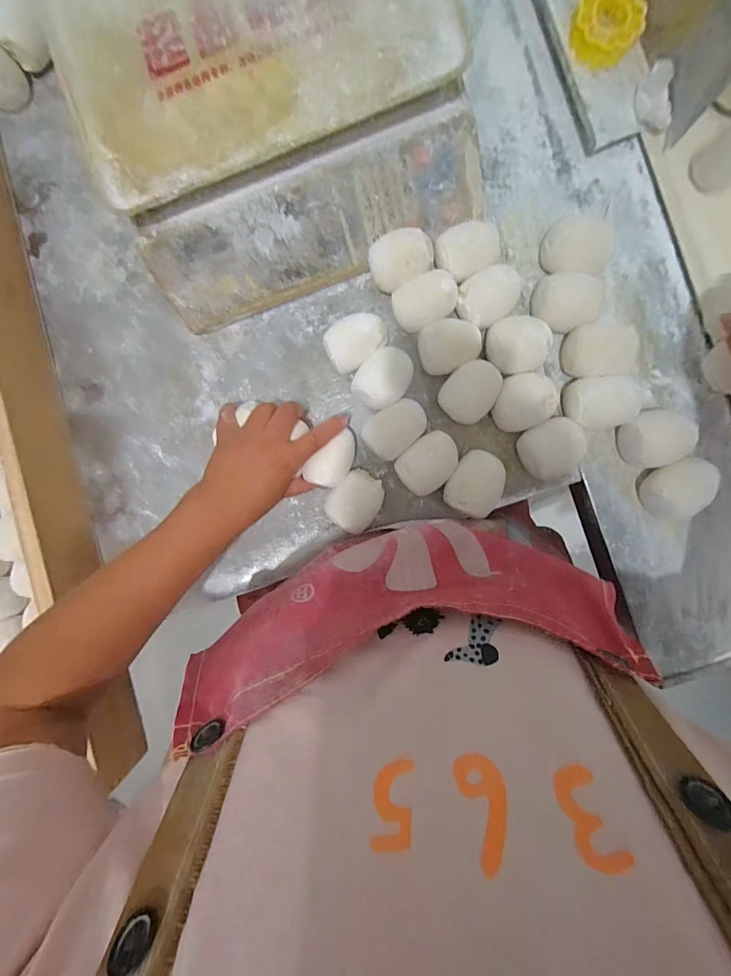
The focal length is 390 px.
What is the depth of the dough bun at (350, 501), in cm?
42.0
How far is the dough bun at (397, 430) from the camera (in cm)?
41.4
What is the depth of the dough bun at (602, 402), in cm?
39.4
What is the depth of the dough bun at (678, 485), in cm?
38.8
